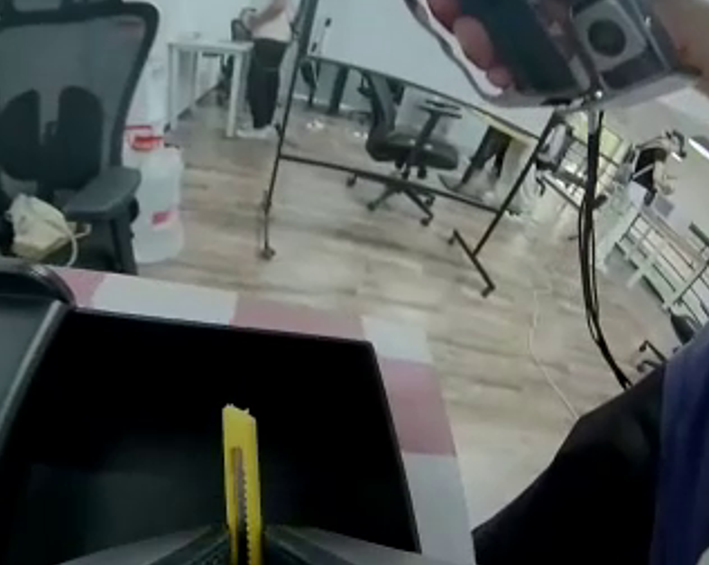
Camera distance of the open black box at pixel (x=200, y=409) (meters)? around 0.127 meters
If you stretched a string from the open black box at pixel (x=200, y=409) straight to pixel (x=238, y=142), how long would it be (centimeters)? around 282.2 centimeters
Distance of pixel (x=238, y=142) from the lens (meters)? around 2.562 meters
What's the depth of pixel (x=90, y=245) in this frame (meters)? around 0.589 meters
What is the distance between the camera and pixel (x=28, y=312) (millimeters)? around 74 millimeters
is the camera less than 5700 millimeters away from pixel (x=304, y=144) yes
